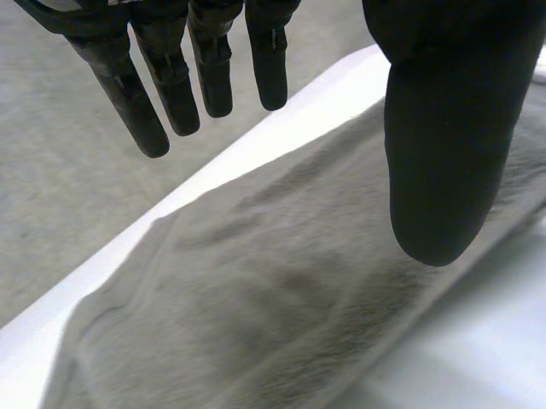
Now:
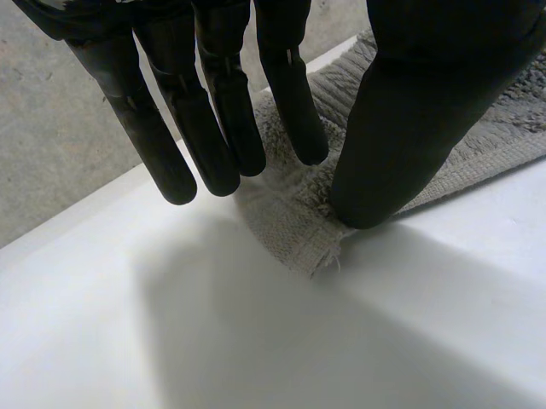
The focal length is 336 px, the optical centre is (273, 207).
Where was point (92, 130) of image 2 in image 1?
[16, 262]
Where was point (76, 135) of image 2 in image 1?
[1, 269]
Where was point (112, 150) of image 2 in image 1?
[35, 274]
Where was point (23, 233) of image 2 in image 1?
out of view
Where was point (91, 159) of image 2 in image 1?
[18, 285]
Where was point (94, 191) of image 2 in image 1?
[22, 310]
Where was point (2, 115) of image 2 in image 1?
out of view
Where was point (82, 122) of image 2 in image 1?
[6, 258]
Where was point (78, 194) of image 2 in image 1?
[9, 316]
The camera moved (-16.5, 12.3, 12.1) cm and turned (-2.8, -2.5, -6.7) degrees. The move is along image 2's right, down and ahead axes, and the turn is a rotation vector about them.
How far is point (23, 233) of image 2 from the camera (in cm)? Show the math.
In image 1: out of view, so can't triangulate
Estimated depth ≈ 43.9 cm
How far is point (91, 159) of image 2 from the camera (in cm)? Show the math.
In image 1: (18, 285)
Lens distortion: small
Corrected for the turn = (18, 285) rotated by (2.8, 2.5, 6.7) degrees = (36, 238)
Parallax in y = 238 - 159 = 79 px
Pixels from centre = 238 - 207 = 31 px
Depth = (focal length · move down - pixels from centre · move ahead) / parallax = (336 · 12.3 - 31 · 12.1) / 79 = (4132.8 - 375.1) / 79 = 3757.7 / 79 = 47.6 cm
